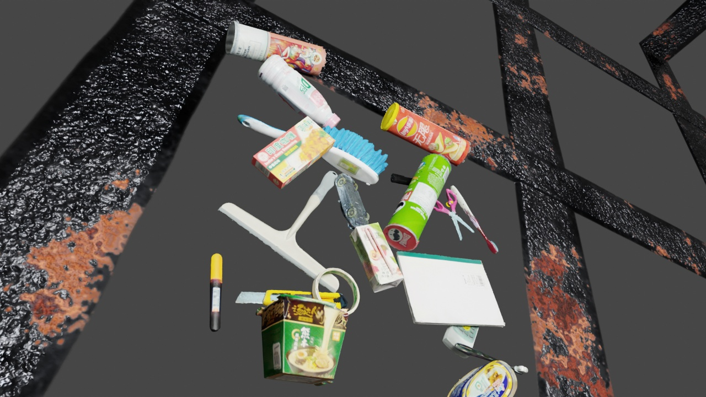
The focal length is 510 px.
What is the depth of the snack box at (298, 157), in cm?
96.4
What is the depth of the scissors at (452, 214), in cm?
113.7
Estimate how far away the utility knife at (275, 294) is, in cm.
82.5
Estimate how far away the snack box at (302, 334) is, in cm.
74.0
